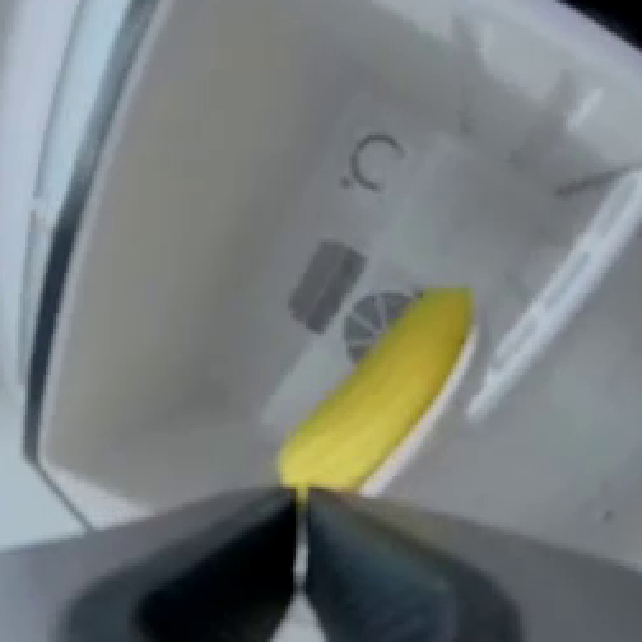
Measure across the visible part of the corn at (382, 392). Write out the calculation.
True size ≈ 4.6 cm
Opposite edges: (355, 368), (420, 426)
Size in the image = √((420 − 355)² + (426 − 368)²) = 87 px
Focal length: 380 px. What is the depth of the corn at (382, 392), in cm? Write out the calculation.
Depth = focal length × true size ÷ size in the image = 380 × 4.6 ÷ 87 = 20.1 cm
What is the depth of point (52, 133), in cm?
112.2
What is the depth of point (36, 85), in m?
1.100
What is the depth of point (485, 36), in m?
0.103
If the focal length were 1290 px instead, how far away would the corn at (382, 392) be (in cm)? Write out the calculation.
Depth = focal length × true size ÷ size in the image = 1290 × 4.6 ÷ 87 = 68.2 cm
